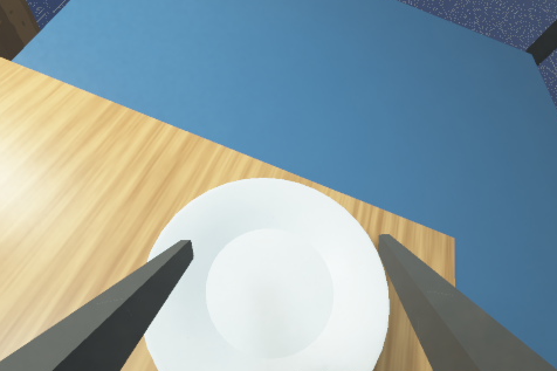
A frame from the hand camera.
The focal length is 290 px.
whats the distance gripper tips -> the plate located at (270, 287)
80 millimetres
how should u move the fingers to reach the spot at (11, 172) (side, height, depth)
left: 185 millimetres, up: 19 millimetres, forward: 72 millimetres
What would it take, sideways and vertically, for the arm to point at the spot at (39, 279)?
left: 147 millimetres, down: 35 millimetres
Can you tell how far the spot at (39, 279) is from the camera?
171 millimetres
